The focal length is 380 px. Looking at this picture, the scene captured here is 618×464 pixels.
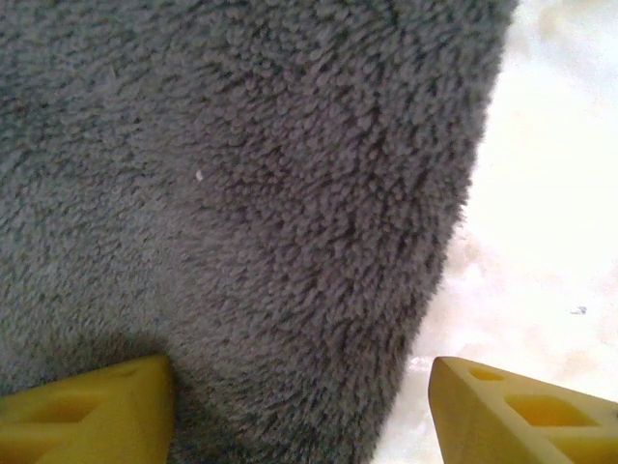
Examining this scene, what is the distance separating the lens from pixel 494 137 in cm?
11.1

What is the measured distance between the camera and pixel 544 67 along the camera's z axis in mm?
108

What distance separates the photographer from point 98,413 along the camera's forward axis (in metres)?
0.064

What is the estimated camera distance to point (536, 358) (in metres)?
0.132

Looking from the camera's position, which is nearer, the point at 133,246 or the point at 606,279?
the point at 133,246

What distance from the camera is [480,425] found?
0.068 meters

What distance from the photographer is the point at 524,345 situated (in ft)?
0.427

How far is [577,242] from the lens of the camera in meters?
0.123

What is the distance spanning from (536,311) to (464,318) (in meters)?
0.026

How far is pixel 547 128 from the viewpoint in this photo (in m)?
0.113

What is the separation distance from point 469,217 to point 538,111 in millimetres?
37

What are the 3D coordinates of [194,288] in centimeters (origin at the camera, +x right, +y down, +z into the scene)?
(-2.4, 1.2, 8.4)

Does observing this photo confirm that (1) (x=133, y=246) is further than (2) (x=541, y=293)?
No

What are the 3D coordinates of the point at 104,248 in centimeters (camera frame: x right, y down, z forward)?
(-4.4, 0.3, 8.3)

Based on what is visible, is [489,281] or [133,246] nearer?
[133,246]

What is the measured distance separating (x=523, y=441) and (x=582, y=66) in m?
0.107
